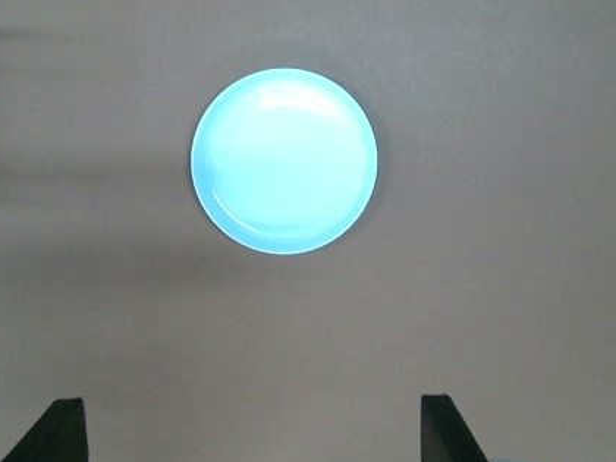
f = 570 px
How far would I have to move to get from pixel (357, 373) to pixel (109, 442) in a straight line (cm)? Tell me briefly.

The vector from pixel (357, 373) to pixel (109, 442) has a length of 28.1cm.

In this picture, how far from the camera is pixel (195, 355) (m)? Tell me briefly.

From the viewpoint of this photo, pixel (195, 355) is 0.610m away.

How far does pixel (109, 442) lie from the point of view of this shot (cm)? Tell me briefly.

Pixel (109, 442) appears at a camera distance of 62.5cm.

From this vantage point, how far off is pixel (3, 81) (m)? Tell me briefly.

In camera coordinates, pixel (3, 81) has a depth of 0.538m.

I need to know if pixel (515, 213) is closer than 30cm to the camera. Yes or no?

No

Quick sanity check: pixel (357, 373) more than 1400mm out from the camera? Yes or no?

No

